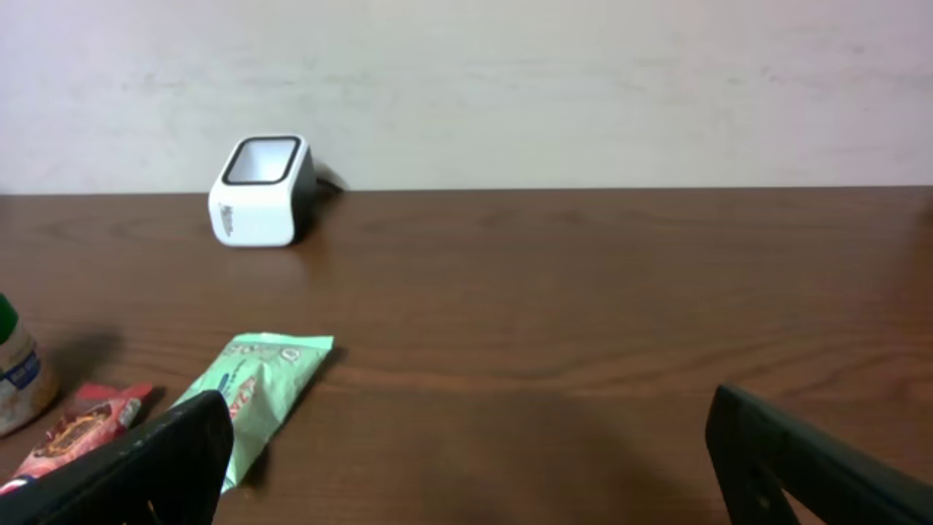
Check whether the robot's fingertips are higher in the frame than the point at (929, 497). yes
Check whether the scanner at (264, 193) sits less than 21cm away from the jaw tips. no
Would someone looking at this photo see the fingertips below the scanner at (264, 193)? yes
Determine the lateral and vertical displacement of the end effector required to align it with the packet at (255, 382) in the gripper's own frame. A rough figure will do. left 5in, then down 5in
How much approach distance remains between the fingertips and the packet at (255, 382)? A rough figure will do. 6in
